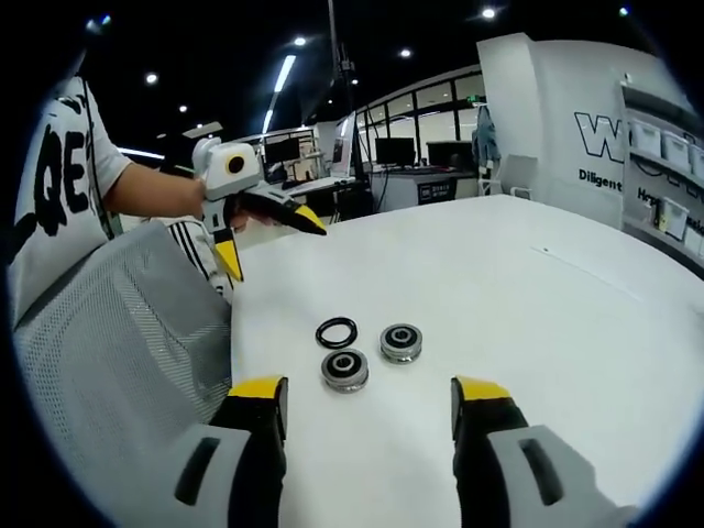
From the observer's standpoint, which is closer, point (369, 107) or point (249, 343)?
point (249, 343)

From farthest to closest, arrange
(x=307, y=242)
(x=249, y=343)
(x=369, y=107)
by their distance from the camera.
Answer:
(x=369, y=107)
(x=307, y=242)
(x=249, y=343)

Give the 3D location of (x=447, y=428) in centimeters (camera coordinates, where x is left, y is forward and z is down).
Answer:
(-6.5, 14.0, 12.2)

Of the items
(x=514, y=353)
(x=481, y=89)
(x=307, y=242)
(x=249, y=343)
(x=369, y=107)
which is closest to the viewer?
(x=514, y=353)

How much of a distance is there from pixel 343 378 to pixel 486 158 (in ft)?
8.355

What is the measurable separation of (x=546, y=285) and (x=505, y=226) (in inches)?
12.15

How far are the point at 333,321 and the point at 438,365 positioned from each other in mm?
134

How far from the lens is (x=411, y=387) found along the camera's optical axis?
183mm

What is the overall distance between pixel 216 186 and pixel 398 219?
51.2 centimetres

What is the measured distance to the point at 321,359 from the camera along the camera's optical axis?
0.740ft

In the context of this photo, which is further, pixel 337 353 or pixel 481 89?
pixel 481 89

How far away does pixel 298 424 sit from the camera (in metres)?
0.157

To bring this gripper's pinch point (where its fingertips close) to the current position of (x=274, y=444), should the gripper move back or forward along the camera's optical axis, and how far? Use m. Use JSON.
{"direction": "back", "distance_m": 0.065}

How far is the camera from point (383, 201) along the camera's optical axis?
2593mm

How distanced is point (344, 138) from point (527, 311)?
0.835 metres

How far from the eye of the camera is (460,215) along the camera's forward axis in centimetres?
65.5

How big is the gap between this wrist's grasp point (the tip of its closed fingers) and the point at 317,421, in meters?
0.082

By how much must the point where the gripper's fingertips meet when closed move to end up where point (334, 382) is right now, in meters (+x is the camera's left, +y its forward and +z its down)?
(0.027, 0.055, 0.033)

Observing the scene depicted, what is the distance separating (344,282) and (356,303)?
6.3 cm

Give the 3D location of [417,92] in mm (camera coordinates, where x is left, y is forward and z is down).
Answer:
(-1039, 3379, -3349)

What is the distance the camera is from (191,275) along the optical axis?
0.917 feet

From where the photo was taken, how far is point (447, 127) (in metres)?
3.242

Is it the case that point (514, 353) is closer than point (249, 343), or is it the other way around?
point (514, 353)

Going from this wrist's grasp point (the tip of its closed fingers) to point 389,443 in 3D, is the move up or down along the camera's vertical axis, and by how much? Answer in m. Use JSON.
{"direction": "down", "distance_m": 0.068}

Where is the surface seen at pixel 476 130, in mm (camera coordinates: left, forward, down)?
(-1216, 1933, -1486)

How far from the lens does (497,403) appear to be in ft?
0.244

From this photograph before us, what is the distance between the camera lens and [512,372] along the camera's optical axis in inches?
6.77
